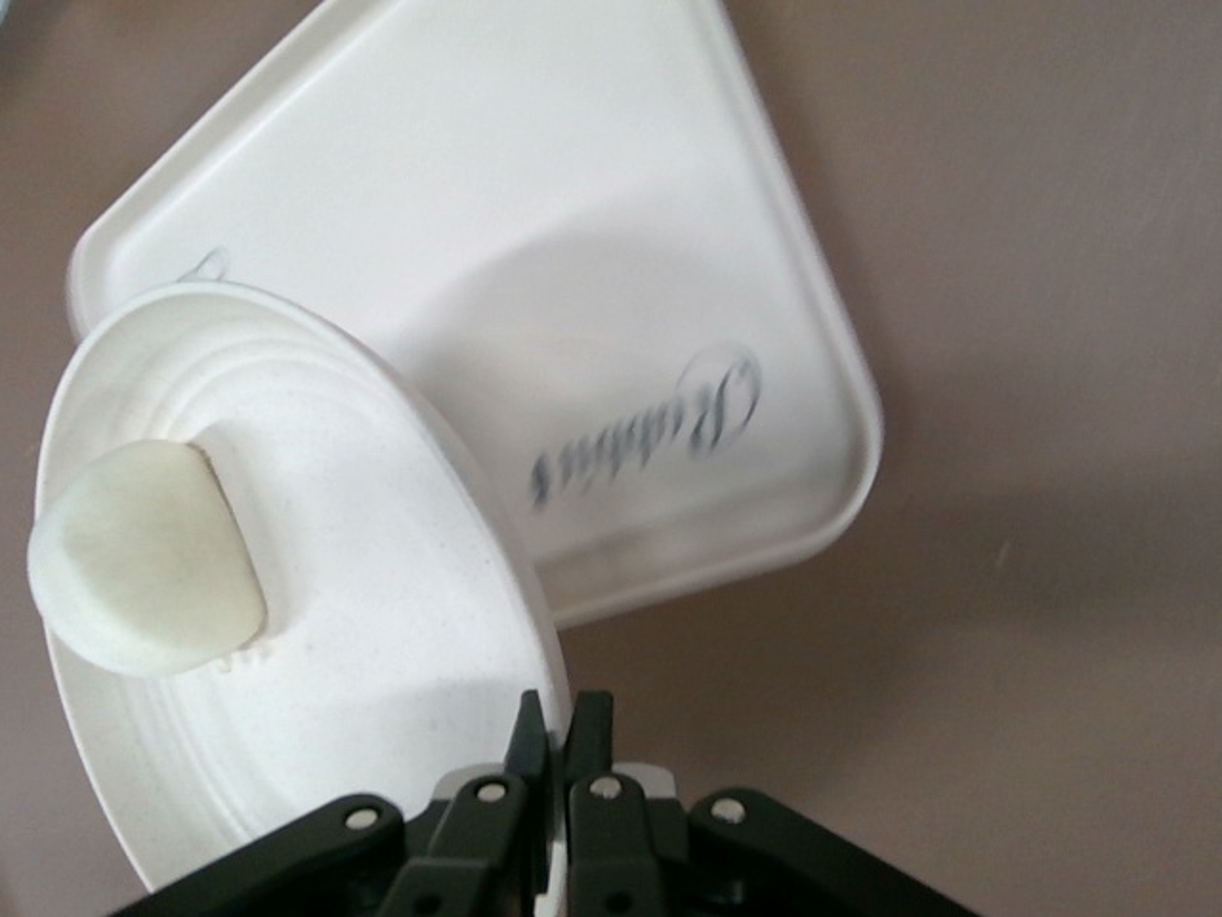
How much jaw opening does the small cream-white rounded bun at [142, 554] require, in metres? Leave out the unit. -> 0.056
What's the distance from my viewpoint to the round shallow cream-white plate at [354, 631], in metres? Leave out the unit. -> 0.189
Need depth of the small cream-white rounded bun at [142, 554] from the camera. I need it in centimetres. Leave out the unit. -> 19.5
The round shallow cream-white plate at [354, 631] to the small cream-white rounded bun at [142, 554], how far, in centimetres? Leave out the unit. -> 6.3
